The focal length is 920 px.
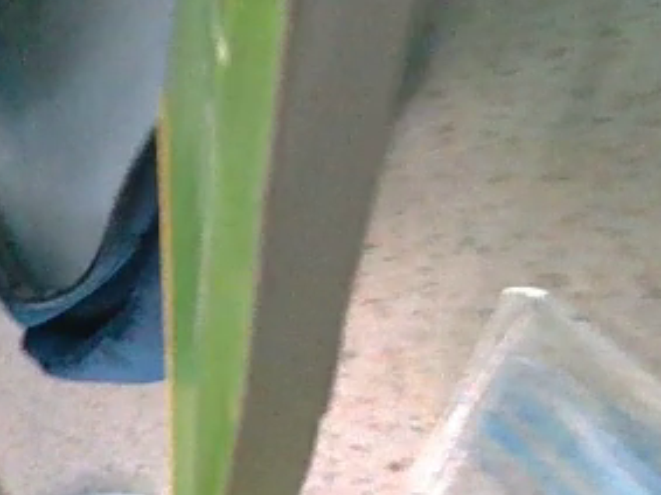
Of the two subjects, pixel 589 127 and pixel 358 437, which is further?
pixel 358 437

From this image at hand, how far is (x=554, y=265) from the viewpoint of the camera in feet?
0.776

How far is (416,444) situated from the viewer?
27.1 cm

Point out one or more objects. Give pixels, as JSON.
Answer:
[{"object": "green book", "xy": [232, 24]}]

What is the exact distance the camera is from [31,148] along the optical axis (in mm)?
353

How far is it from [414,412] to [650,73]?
11.4 centimetres

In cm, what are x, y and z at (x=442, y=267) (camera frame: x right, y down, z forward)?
(3.1, 0.6, 26.3)

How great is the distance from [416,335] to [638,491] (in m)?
0.074

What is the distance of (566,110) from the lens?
0.233 meters

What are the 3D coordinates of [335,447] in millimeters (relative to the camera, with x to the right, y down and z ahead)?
(1, 64, 296)

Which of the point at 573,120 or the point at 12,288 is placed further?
the point at 12,288

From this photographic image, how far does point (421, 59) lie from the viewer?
265mm

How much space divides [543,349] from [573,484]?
3.4 centimetres

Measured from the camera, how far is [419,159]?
26.7cm

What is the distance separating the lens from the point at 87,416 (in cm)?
42.1

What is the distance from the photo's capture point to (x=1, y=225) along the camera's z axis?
14.79 inches

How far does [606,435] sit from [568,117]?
0.253ft
